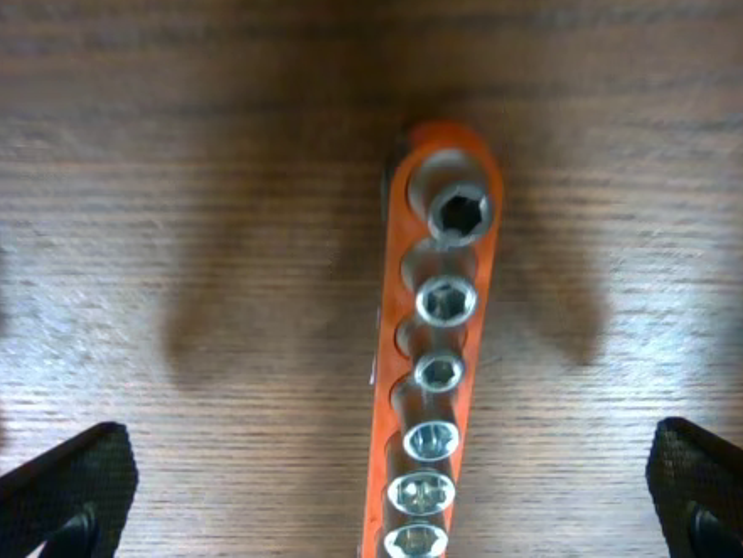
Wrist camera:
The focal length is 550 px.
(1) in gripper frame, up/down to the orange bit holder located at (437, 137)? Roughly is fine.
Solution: Nudge it 53 mm up.
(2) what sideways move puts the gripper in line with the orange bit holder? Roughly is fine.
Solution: Estimate: 7 mm to the right.
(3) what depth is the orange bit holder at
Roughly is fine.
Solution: The orange bit holder sits about 77 mm away.
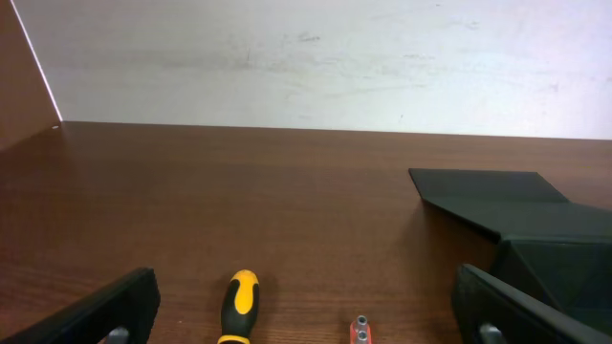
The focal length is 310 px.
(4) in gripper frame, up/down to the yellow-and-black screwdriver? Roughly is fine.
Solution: Nudge it 130 mm down.
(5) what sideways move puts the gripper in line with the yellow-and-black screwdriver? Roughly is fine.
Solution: Estimate: 52 mm to the left.
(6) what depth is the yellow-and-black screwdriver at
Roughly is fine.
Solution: The yellow-and-black screwdriver sits about 248 mm away.
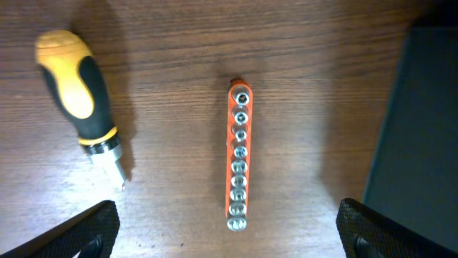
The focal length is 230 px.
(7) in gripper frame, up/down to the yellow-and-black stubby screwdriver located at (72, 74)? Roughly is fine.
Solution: Nudge it 44 mm up.
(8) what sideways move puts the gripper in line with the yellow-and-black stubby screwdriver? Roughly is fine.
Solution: Estimate: 85 mm to the left.
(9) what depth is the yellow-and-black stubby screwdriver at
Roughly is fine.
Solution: The yellow-and-black stubby screwdriver sits about 125 mm away.
